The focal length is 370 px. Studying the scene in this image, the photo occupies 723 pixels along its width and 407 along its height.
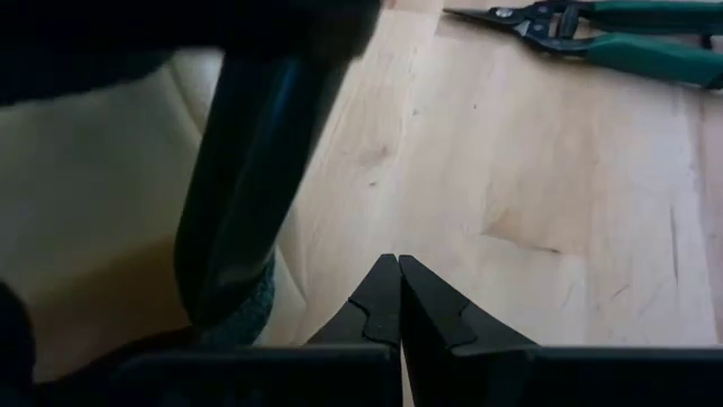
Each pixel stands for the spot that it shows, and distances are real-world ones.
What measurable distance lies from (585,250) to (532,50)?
0.410 ft

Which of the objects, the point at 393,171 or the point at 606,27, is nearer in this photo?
the point at 393,171

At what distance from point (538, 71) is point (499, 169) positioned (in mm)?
72

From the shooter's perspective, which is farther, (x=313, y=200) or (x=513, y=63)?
(x=513, y=63)

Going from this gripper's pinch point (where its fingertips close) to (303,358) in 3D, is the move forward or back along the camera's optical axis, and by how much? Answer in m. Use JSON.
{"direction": "back", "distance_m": 0.075}

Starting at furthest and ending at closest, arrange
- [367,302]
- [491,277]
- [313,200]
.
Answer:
[313,200] > [491,277] > [367,302]

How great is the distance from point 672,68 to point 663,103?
0.058ft

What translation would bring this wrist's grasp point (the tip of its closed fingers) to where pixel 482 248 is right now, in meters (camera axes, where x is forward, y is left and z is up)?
(0.052, -0.042, 0.001)

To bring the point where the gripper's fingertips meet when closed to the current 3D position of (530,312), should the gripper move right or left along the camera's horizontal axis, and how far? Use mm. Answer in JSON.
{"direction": "right", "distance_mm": 57}

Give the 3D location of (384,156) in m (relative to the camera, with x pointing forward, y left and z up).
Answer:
(0.186, -0.010, 0.025)

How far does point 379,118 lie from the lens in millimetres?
198

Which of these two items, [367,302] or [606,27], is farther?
[606,27]

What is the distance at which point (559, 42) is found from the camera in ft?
0.676

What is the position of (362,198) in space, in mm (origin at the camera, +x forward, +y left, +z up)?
(177, 1, 4)

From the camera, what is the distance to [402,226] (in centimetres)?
16.8

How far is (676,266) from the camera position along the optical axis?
15.3 cm

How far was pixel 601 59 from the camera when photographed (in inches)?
7.85

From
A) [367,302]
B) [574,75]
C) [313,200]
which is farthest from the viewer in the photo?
[574,75]

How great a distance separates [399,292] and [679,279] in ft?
0.466

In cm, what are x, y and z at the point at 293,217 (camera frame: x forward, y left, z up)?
(17.4, 3.4, -0.5)

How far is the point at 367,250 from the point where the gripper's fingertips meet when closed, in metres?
0.055

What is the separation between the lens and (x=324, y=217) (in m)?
0.173

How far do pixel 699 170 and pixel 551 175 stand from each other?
0.069 metres

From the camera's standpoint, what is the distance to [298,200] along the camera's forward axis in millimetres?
178

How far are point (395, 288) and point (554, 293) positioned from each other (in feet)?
0.331

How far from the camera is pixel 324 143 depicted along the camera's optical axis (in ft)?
0.633

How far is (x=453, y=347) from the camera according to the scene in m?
0.059
